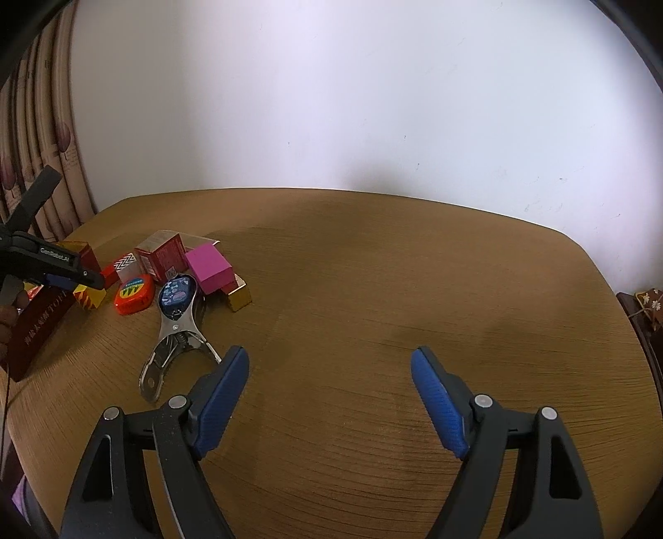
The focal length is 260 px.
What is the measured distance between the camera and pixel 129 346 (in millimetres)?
172

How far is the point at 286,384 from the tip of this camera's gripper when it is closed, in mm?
52

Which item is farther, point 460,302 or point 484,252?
point 484,252

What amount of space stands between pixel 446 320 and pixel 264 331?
0.490 feet

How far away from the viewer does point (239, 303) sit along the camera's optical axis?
210 mm

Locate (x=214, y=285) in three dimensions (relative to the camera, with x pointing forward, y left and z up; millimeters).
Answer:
(199, 97, -5)

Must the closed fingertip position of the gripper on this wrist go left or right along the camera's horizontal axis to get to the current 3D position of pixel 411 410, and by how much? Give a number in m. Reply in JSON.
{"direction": "right", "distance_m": 0.050}

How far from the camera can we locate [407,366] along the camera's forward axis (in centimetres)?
16.7

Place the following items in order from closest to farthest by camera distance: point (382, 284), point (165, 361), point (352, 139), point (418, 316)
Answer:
point (165, 361) < point (418, 316) < point (382, 284) < point (352, 139)

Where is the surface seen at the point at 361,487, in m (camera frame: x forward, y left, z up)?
(0.104, -0.017, -0.112)

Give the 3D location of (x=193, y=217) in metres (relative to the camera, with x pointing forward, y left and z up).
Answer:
(0.373, 0.228, 0.105)

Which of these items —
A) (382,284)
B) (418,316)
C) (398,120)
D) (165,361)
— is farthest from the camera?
(398,120)

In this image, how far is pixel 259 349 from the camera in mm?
180

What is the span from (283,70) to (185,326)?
1.347 feet

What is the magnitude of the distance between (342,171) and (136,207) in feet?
1.658

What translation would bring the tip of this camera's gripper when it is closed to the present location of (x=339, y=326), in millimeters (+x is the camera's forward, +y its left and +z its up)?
(68, -6, 1)

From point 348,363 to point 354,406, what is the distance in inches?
1.30

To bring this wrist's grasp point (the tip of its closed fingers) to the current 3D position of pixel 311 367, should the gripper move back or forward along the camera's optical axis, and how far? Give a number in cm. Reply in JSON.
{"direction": "forward", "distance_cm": 3.9}

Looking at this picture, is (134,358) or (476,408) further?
(134,358)

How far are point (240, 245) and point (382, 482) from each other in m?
0.278

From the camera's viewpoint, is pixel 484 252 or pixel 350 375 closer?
pixel 350 375

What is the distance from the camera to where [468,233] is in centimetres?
31.1

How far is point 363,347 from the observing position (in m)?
0.181

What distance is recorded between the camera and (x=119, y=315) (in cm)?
20.0

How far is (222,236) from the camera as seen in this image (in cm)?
31.4

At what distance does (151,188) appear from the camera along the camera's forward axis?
54.7 centimetres

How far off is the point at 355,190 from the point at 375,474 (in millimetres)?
411
